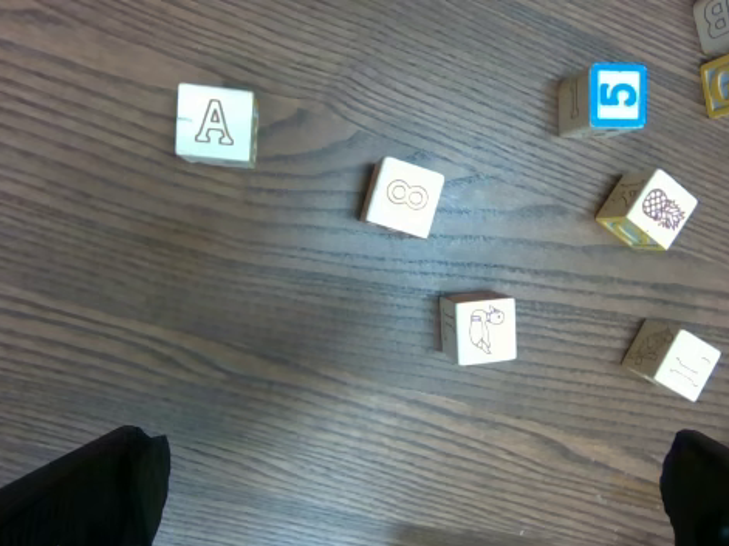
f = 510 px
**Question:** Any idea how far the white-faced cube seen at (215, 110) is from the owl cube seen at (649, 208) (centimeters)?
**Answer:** 20.9 centimeters.

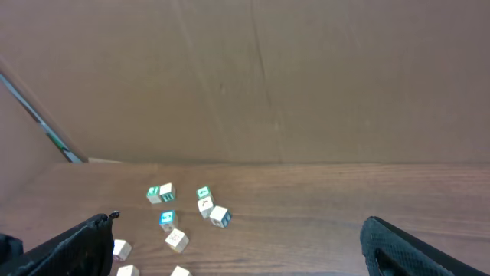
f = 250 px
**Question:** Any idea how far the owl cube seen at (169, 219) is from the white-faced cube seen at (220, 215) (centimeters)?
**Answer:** 11.6 centimeters.

